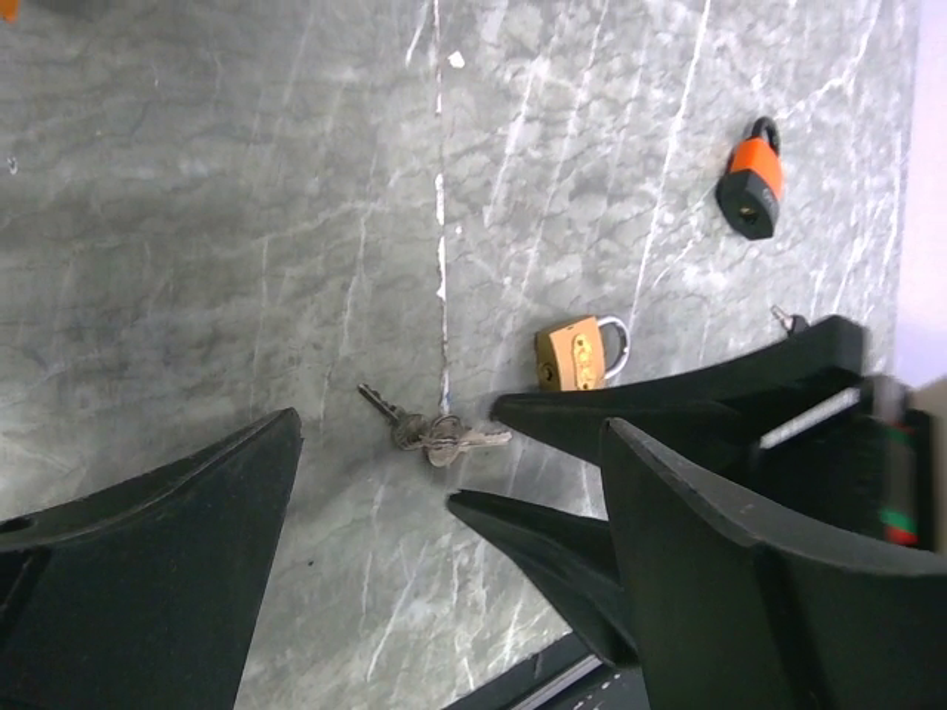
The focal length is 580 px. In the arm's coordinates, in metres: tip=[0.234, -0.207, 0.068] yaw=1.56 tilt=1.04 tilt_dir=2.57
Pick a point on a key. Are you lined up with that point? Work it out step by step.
Key: at (409, 425)
Spot straight below the gripper: (337, 403)
Error right in the image ≈ 0.028 m
Error up in the image ≈ -0.011 m
Image right, in the arm's axes = (cos(yaw), sin(yaw)) = (cos(1.56), sin(1.56)) = (0.011, 1.000)
Image up, in the arm's axes = (-sin(yaw), cos(yaw)) = (-1.000, 0.011)
Move = error right * image right + error up * image up = 0.028 * (0.011, 1.000) + (-0.011) * (-1.000, 0.011) = (0.011, 0.028) m
Goal = tip + move = (0.234, -0.207) + (0.011, 0.028) = (0.245, -0.179) m
Distance to move = sqrt(0.011^2 + 0.028^2) = 0.030 m
Lined up (within 0.02 m)? 0.030 >= 0.02, so no
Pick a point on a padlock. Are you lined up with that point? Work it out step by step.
Padlock: at (750, 184)
Spot straight below the gripper: (337, 403)
Error right in the image ≈ 0.241 m
Error up in the image ≈ 0.107 m
Image right, in the arm's axes = (cos(yaw), sin(yaw)) = (cos(1.56), sin(1.56)) = (0.011, 1.000)
Image up, in the arm's axes = (-sin(yaw), cos(yaw)) = (-1.000, 0.011)
Move = error right * image right + error up * image up = 0.241 * (0.011, 1.000) + 0.107 * (-1.000, 0.011) = (-0.104, 0.242) m
Goal = tip + move = (0.234, -0.207) + (-0.104, 0.242) = (0.130, 0.035) m
Distance to move = sqrt((-0.104)^2 + 0.242^2) = 0.263 m
Lined up (within 0.02 m)? 0.263 >= 0.02, so no
